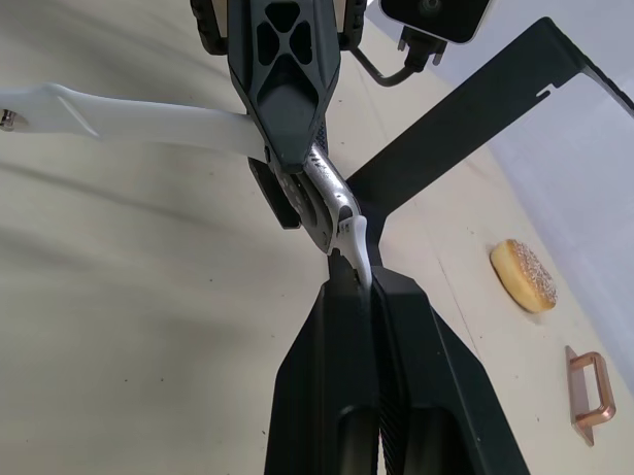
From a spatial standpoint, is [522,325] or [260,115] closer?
[260,115]

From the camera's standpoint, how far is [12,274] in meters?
0.138

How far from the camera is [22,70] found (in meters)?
0.186

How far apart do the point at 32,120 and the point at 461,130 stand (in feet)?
0.726

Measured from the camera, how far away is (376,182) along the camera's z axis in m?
0.289

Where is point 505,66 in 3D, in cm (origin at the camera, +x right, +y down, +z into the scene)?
(10.1, -9.2, 21.4)

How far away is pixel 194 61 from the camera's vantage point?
0.283m

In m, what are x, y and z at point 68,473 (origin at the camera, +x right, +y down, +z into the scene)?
(-0.075, 0.071, 0.120)

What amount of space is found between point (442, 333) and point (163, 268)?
140 mm

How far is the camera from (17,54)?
18.9 cm

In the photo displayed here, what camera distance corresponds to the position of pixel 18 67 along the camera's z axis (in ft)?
0.607

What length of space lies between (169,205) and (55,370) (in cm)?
9.1

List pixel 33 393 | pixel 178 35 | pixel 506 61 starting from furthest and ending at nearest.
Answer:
pixel 178 35 → pixel 506 61 → pixel 33 393

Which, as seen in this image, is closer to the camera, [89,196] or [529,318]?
[89,196]

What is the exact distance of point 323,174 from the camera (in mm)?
102

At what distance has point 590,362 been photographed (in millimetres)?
437

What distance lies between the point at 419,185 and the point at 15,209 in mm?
233

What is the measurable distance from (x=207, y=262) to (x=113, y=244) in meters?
0.043

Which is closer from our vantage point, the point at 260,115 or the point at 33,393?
the point at 260,115

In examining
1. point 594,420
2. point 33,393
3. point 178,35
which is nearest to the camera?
point 33,393

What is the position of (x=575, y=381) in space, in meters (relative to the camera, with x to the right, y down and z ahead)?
(0.273, 0.152, 0.417)

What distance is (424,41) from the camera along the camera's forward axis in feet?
0.729
